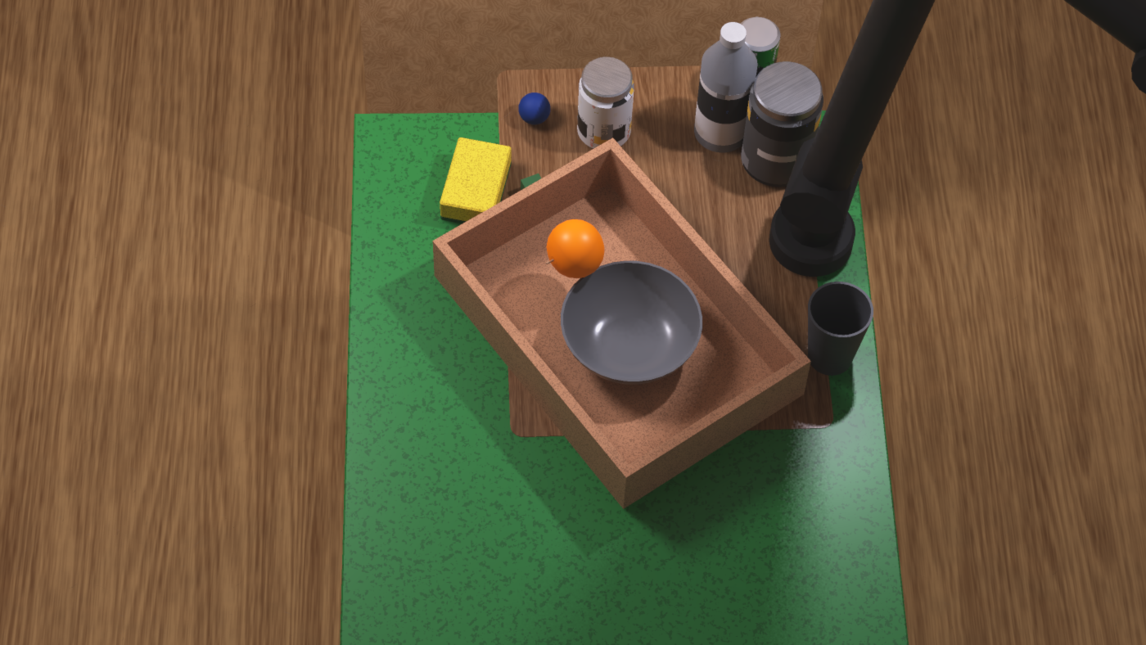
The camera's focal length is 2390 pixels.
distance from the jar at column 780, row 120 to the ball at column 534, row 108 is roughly 0.32 m
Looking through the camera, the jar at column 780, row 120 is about 2.81 m away.
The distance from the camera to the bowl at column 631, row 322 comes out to 2.81 m.
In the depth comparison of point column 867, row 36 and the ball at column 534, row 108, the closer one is point column 867, row 36.
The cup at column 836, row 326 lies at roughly 2.79 m from the camera.
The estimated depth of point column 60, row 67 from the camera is 3.98 m.
